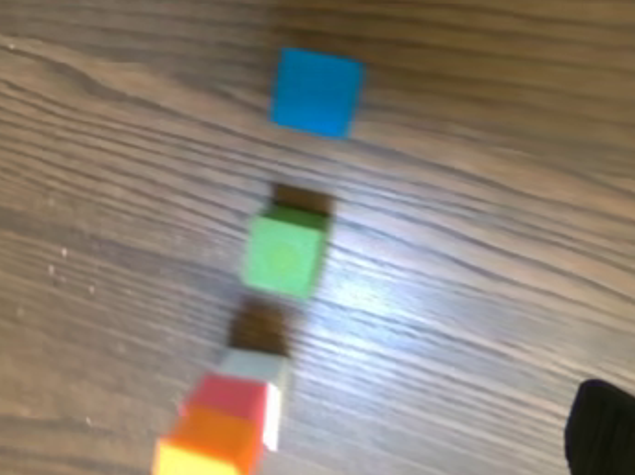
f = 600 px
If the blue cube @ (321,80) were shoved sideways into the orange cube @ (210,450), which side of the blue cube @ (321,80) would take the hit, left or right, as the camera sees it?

left

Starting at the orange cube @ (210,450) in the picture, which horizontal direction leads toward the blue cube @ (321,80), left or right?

right

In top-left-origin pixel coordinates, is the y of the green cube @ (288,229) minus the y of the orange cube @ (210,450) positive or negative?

negative

